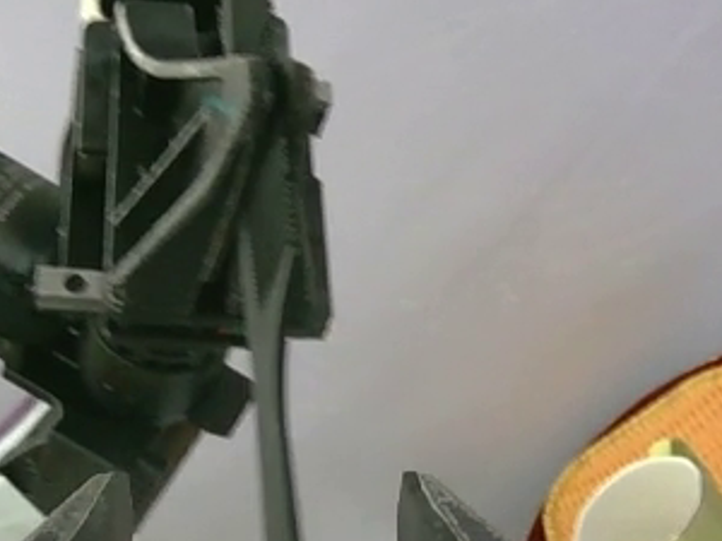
Query: Work out how far the point at (598,265) is from the camera's viewpoint. In mm, please.
Result: Around 787 millimeters
Query: Tell me the distance from the viewpoint to the point at (643,289). In mm, please.
Result: Around 795 millimeters
Query: Could you estimate how far the point at (292,171) is from the camera (mm)?
Result: Around 197 millimeters
